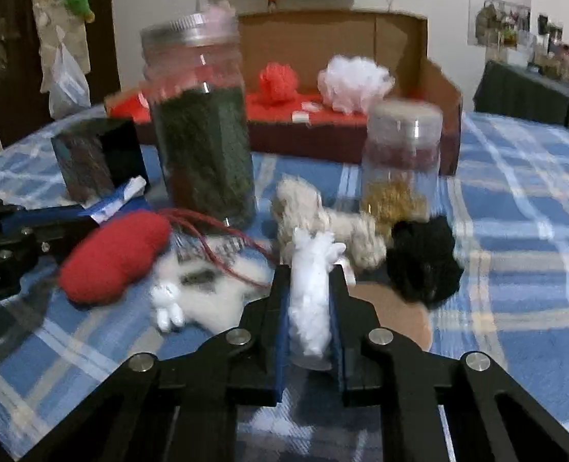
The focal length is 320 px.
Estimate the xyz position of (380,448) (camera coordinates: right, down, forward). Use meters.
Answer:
(0.032, 0.079, 0.089)

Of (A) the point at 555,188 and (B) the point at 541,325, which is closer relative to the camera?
(B) the point at 541,325

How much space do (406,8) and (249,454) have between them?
54.01 inches

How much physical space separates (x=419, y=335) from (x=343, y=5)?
131.4 cm

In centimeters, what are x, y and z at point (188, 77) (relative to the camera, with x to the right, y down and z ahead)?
(-4.9, -7.5, 13.9)

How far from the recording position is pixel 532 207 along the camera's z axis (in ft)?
0.638

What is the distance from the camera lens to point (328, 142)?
245 millimetres

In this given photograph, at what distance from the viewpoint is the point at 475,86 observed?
3.459 feet

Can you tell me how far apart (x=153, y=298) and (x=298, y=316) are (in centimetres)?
7.3

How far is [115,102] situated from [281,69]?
22.8 cm

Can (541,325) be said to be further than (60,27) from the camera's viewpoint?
No

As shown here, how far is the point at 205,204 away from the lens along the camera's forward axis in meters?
0.181

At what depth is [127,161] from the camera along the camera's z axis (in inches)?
8.56

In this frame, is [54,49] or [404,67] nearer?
[404,67]

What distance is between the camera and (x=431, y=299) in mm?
128

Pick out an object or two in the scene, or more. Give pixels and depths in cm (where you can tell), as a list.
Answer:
- box (437, 83)
- white fluff (312, 298): 10.6 cm
- jar (202, 144): 16.0 cm

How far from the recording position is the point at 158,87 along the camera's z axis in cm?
14.5

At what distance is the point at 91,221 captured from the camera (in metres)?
0.163
